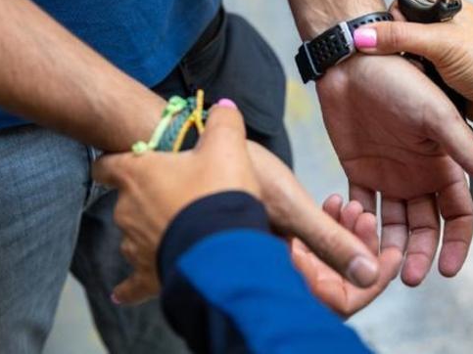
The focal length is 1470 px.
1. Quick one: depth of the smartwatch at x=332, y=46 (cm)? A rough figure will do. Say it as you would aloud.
One hundred six centimetres.
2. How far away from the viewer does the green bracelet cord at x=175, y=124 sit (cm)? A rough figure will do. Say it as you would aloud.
Ninety-one centimetres.
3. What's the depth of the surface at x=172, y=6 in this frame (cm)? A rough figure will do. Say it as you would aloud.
One hundred eight centimetres.
